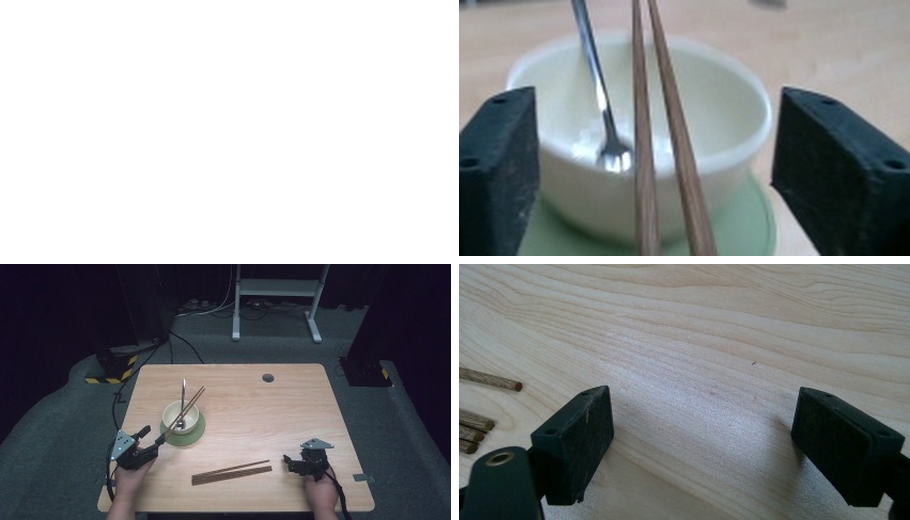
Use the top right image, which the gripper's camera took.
the cream bowl at (x=714, y=107) vs the surface at (x=477, y=89), which is further away
Format: JSON
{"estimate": "surface at (x=477, y=89)"}
Depth estimate for the metal spoon at (x=587, y=43), please. I need it in mm. Format: JSON
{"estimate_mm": 243}
How far does the surface at (x=597, y=20) lie from the point of view of this shot, in mm? Format: JSON
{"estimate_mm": 451}
If I drew a straight line from the metal spoon at (x=587, y=43) to the cream bowl at (x=714, y=107), how long would it be, in mm? Format: JSON
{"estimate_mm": 77}
Depth of the surface at (x=893, y=252) from the viewer, in mm? Format: JSON
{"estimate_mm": 78}
